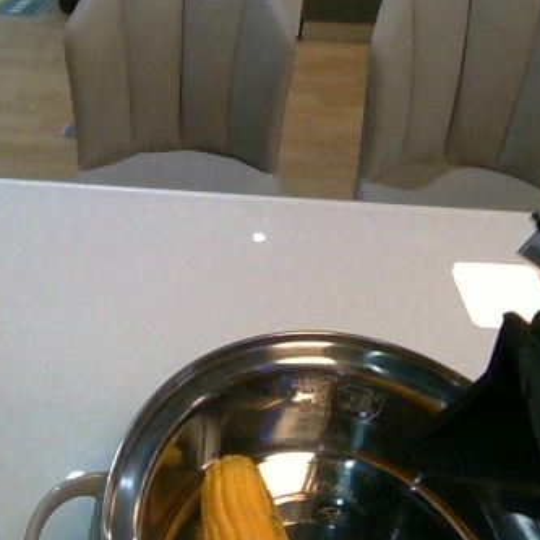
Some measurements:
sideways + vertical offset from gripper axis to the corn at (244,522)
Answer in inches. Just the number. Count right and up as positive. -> [0.7, -10.3]
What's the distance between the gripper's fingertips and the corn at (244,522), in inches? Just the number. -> 11.6
